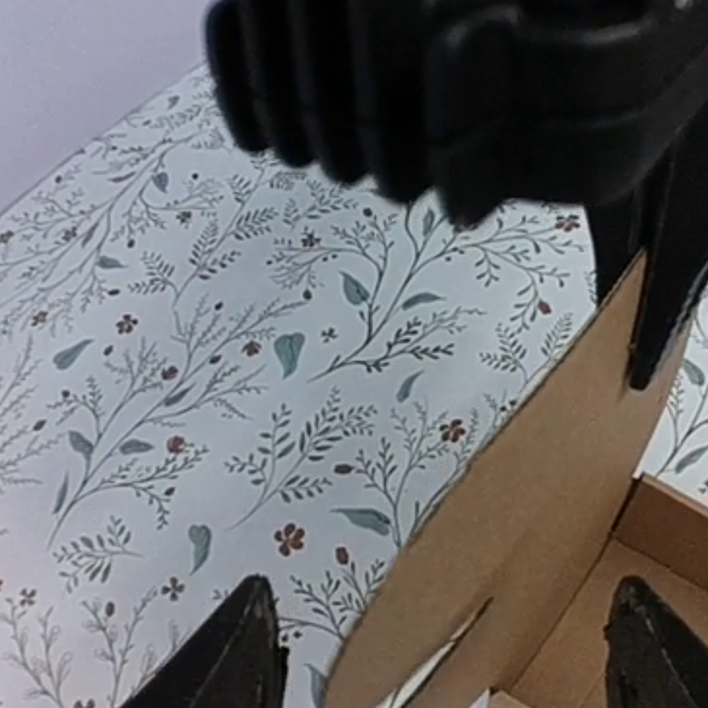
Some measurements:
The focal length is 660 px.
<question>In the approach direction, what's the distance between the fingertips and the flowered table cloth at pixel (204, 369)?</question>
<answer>0.266 m</answer>
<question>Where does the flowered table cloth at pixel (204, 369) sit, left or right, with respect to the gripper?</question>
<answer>left</answer>
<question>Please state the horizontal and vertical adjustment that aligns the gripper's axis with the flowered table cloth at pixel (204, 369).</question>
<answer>0.149 m left and 0.132 m down</answer>
